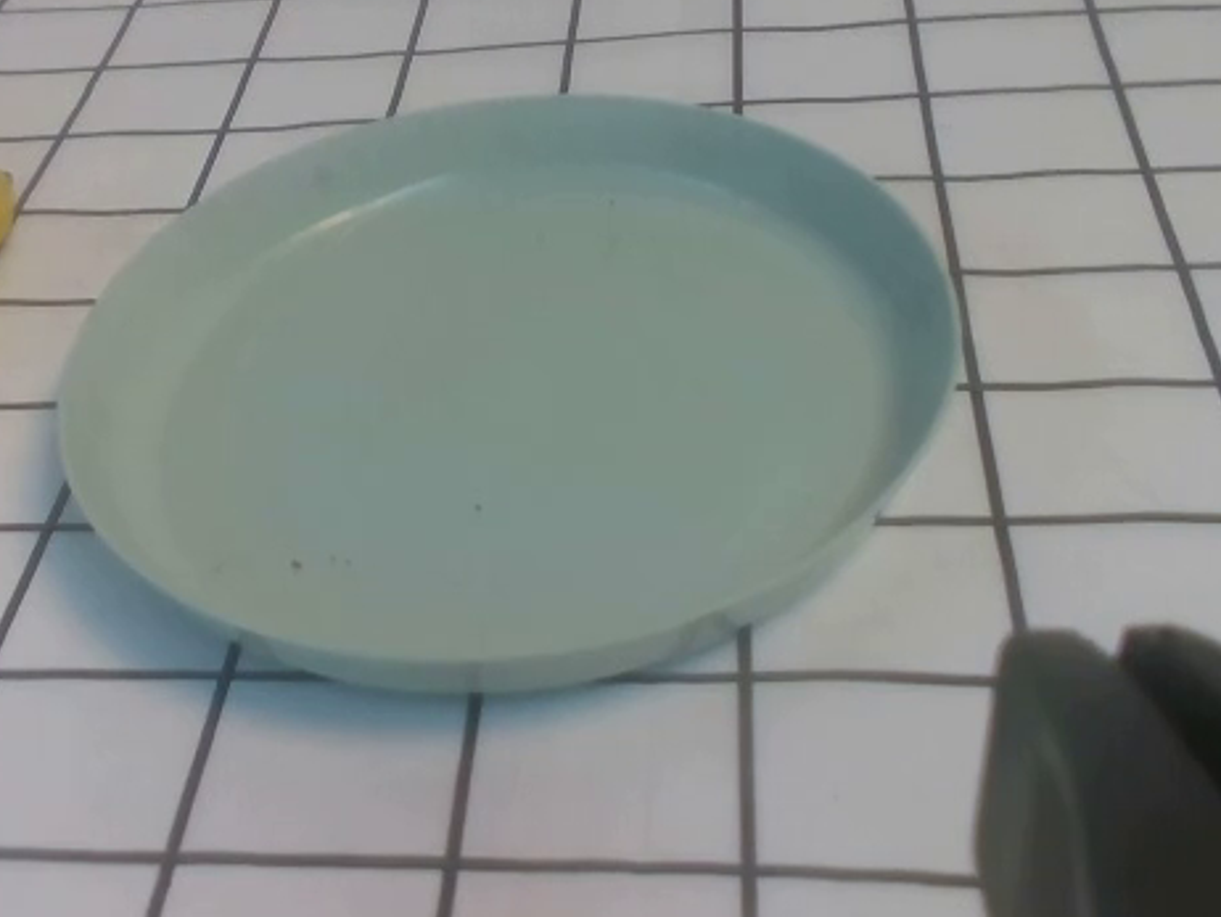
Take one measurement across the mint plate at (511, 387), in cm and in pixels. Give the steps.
Actual span ≈ 18.5 cm
Edge pixels: (62, 429), (955, 361)
Apparent span = √((955 − 62)² + (429 − 361)²) = 896 px
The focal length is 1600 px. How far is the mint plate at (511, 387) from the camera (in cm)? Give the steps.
Depth = focal length × actual span / apparent span = 1600 × 18.5 / 896 = 33.0 cm
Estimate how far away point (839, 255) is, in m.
0.370
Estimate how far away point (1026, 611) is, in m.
0.296
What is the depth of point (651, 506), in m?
0.323
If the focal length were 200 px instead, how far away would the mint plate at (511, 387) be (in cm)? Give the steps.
Depth = focal length × actual span / apparent span = 200 × 18.5 / 896 = 4.1 cm
